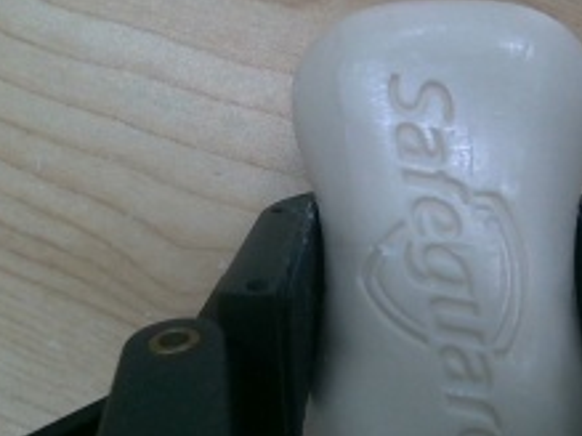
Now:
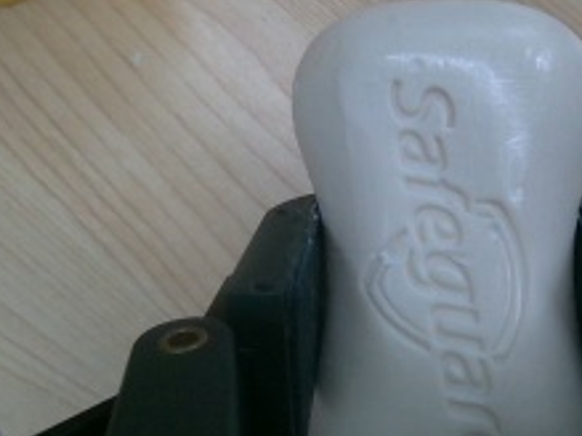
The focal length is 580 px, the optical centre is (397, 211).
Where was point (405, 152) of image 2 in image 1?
moved
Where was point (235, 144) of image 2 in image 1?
out of view
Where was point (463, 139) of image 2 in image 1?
moved
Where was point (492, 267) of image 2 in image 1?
moved
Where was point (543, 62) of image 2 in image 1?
moved
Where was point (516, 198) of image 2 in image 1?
moved
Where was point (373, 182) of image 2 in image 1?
moved
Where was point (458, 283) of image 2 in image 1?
moved
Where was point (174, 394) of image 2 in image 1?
on the gripper
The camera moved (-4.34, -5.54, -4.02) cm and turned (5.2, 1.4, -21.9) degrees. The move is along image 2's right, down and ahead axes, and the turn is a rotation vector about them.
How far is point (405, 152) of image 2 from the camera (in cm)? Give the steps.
In image 1: it moved, so can't triangulate
Depth by eye ≈ 8.2 cm
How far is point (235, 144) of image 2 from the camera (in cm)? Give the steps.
In image 1: out of view, so can't triangulate
Depth by eye ≈ 16.5 cm
